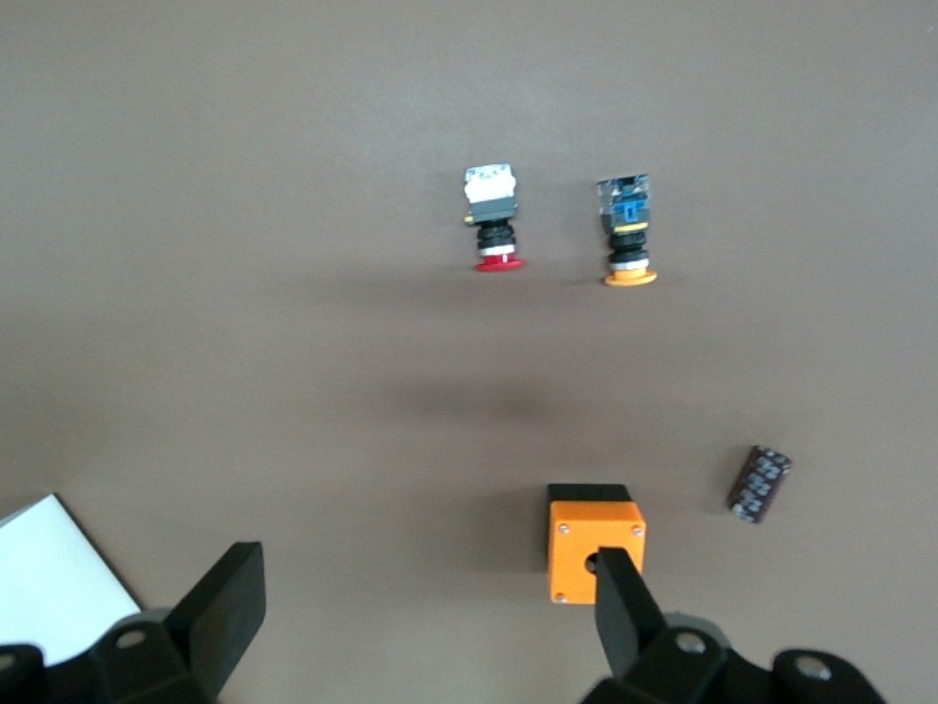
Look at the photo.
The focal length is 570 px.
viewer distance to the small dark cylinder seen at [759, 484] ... 48.1 cm.
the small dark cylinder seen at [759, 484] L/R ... Right.
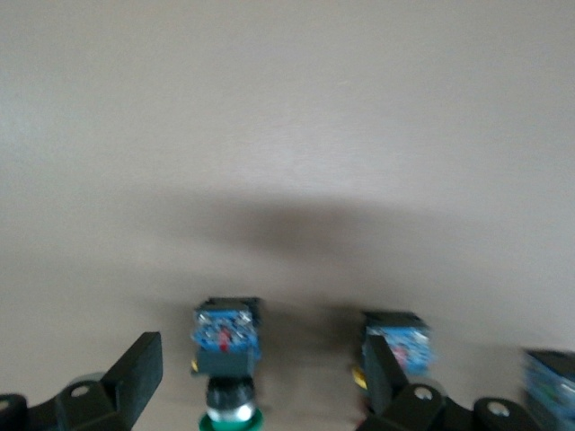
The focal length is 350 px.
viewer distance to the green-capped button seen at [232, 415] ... 20.1 cm.
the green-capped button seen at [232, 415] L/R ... Left.
